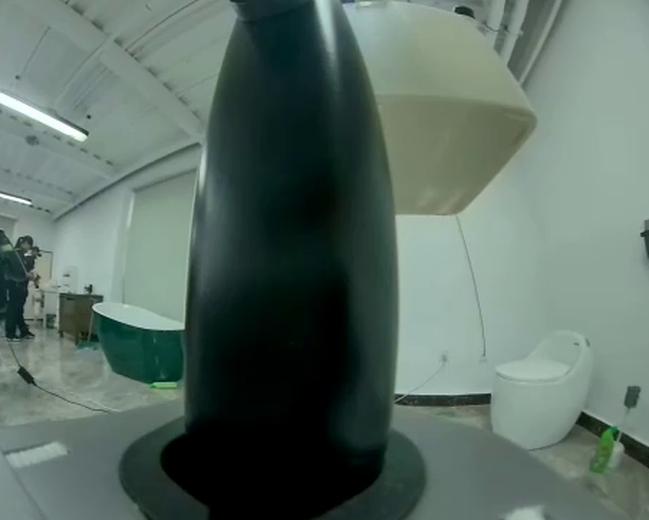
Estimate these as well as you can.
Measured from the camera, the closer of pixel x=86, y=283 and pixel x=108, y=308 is pixel x=108, y=308.
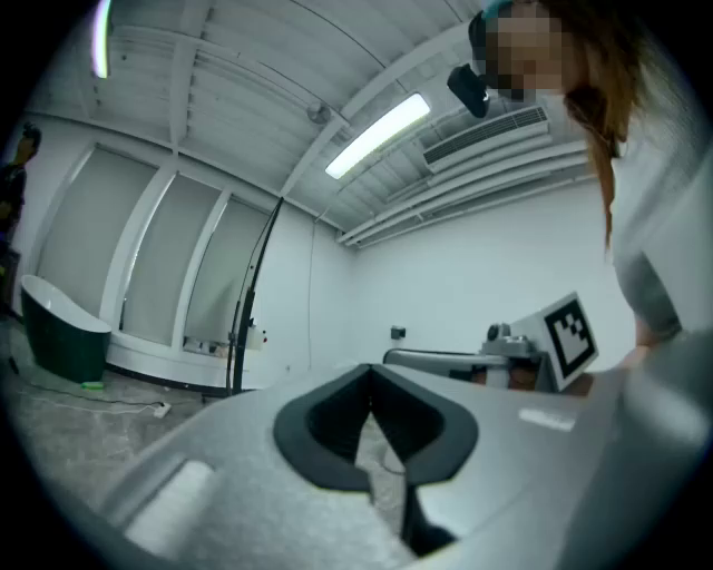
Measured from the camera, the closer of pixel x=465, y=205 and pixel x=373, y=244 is pixel x=465, y=205.
